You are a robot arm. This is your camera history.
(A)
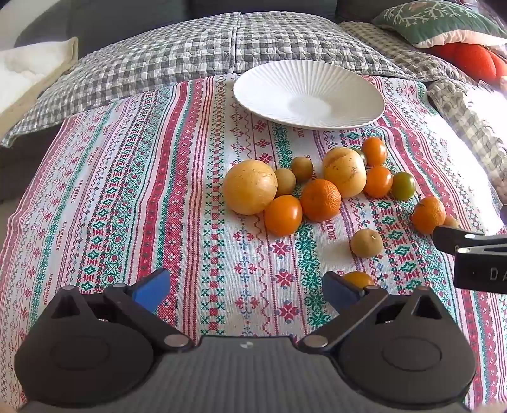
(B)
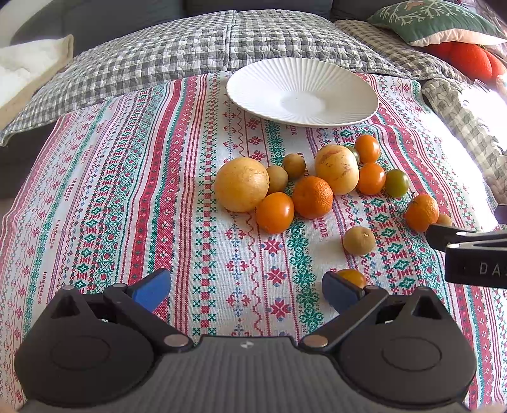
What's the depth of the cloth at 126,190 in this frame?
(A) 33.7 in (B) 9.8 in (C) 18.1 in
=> (B)
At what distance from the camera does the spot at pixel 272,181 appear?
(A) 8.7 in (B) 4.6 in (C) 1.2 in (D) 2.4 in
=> (A)
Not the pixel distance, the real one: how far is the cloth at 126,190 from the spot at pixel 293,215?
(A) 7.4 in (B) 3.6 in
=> (A)
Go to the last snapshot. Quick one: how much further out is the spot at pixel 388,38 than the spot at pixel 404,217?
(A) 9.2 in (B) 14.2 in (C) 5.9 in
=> (A)
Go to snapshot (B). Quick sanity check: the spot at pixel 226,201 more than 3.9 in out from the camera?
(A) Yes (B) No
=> (A)
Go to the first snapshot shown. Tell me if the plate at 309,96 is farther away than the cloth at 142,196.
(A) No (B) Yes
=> (B)
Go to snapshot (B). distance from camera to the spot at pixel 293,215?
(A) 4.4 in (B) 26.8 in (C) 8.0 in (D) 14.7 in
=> (C)
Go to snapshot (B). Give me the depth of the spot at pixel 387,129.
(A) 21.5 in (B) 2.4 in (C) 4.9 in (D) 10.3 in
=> (D)
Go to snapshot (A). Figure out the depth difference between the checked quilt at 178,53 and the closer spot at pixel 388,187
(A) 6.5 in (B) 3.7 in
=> (A)
